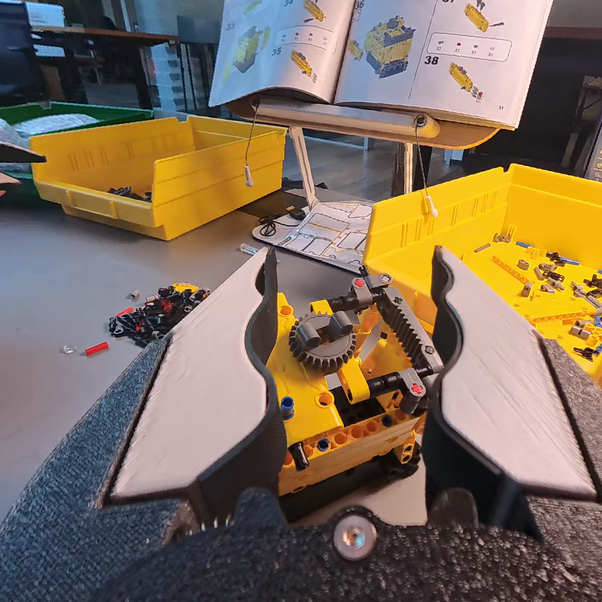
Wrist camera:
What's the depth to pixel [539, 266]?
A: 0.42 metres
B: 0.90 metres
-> A
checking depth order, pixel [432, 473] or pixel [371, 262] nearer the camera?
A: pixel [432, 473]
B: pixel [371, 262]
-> A
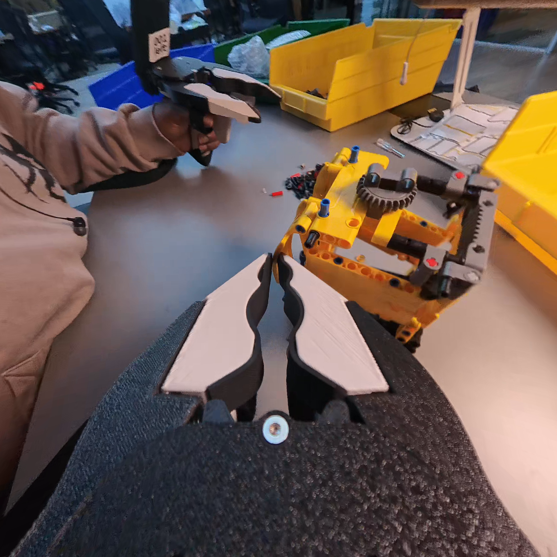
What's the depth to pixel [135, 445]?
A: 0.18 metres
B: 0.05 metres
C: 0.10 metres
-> B
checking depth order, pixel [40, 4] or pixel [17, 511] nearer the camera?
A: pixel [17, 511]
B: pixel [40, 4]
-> A
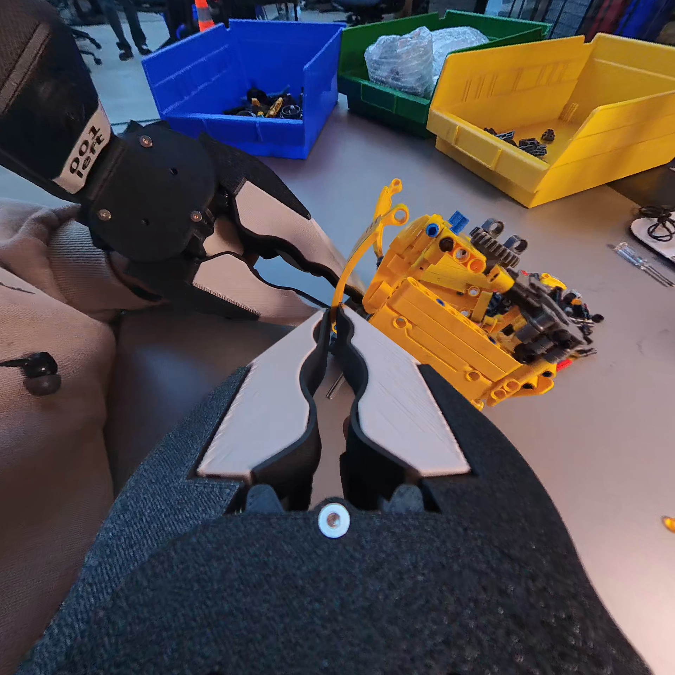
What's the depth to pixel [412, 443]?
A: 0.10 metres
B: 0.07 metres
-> B
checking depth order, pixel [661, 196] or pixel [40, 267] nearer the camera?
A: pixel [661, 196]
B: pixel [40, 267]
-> B
